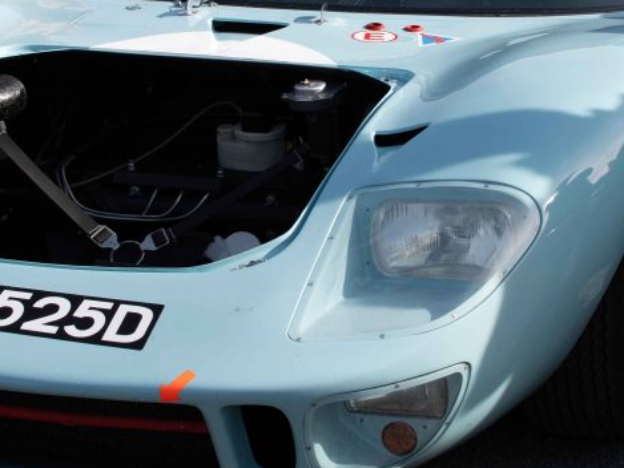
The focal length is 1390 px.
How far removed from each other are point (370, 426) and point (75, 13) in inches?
55.5

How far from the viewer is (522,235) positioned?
7.45ft

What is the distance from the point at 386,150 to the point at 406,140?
0.05 metres

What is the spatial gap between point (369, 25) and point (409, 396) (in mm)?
1125

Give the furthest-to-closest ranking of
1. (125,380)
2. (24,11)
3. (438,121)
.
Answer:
1. (24,11)
2. (438,121)
3. (125,380)

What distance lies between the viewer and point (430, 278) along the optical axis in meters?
2.28

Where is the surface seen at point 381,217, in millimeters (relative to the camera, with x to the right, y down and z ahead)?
(118, -28, 2364)

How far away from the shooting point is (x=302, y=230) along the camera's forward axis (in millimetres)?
2368

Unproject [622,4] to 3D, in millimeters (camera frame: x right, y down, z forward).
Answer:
(714, -528, 3179)

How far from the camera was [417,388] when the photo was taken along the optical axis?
2.18m

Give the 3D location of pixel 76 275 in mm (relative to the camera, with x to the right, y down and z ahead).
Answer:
(-390, 69, 2314)

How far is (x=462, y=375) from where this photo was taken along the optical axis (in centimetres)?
220

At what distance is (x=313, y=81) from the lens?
2.77 meters

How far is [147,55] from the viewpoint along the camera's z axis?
2.87 m

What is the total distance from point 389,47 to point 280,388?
1.06 meters

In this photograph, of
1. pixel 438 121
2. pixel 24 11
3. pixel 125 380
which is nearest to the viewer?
pixel 125 380

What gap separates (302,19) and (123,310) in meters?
1.09

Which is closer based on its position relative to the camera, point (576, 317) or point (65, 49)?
point (576, 317)

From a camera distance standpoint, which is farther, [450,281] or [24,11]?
[24,11]

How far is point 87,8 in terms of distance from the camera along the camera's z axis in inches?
127

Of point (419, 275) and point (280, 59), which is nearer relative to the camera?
point (419, 275)

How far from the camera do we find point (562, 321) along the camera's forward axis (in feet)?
7.67

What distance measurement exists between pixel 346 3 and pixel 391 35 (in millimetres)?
240
